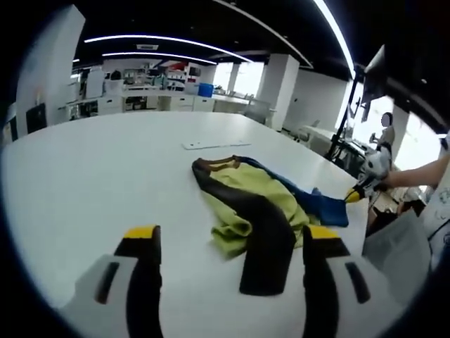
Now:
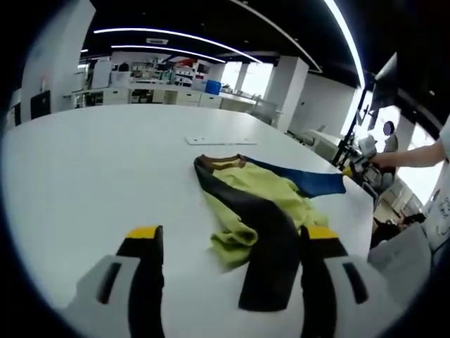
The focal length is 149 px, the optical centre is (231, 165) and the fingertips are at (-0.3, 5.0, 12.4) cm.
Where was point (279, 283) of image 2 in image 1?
[276, 268]
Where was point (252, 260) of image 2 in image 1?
[249, 249]
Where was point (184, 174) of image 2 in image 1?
[182, 177]
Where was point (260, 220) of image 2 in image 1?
[255, 214]
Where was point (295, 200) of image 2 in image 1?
[286, 194]
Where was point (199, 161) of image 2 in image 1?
[196, 164]
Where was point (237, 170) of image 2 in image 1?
[232, 171]
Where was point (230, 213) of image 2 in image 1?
[226, 208]
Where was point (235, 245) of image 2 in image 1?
[233, 236]
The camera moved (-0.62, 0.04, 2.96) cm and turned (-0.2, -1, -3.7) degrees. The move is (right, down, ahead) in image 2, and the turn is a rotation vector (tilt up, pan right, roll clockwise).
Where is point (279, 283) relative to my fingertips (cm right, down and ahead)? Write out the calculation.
Match in image 1: (276, 268)
Lens distortion: too large to triangulate
Depth by eye ≈ 13.2 cm
Right of the camera ≈ 5.9 cm
Down from the camera ≈ 14.5 cm
From the fingertips = (right, down, depth) − fingertips = (5.9, 14.5, 13.2) − (-0.3, 5.0, 12.4) = (6.2, 9.5, 0.8) cm
Between the fingers? no
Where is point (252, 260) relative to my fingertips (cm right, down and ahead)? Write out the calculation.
Match in image 1: (249, 249)
Lens distortion: too large to triangulate
Depth by eye ≈ 17.1 cm
Right of the camera ≈ 2.8 cm
Down from the camera ≈ 12.9 cm
From the fingertips = (right, down, depth) − fingertips = (2.8, 12.9, 17.1) − (-0.3, 5.0, 12.4) = (3.1, 7.9, 4.7) cm
Between the fingers? no
